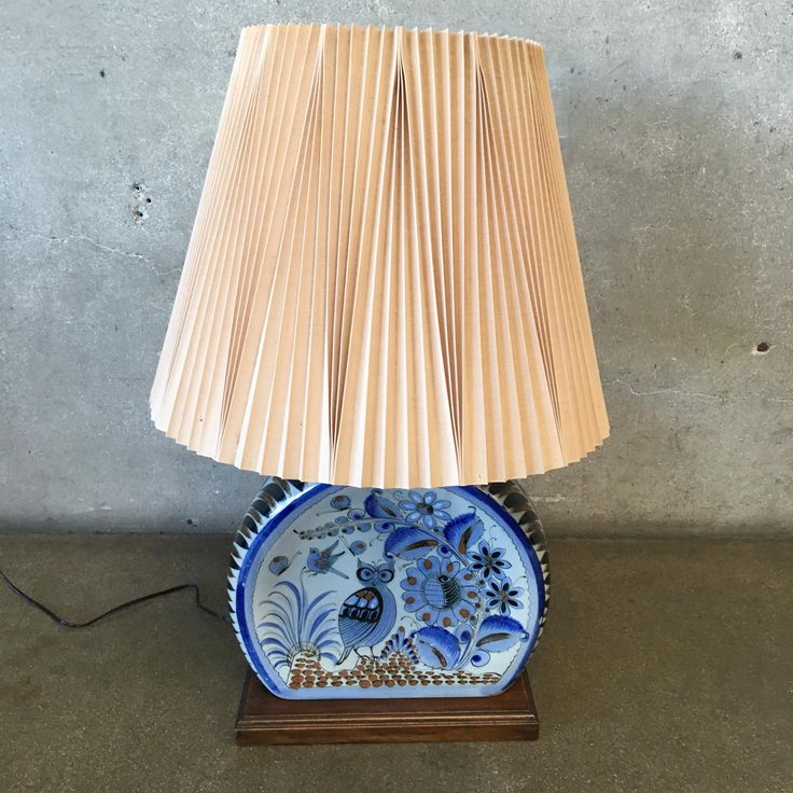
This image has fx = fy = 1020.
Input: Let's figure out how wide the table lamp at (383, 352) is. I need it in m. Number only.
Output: 0.345
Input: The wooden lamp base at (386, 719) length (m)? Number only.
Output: 0.303
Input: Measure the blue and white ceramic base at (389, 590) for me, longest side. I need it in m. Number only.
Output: 0.313
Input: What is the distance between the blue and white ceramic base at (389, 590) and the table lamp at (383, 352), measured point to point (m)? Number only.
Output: 0.316
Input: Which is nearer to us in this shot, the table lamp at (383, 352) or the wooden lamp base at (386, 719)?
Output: table lamp
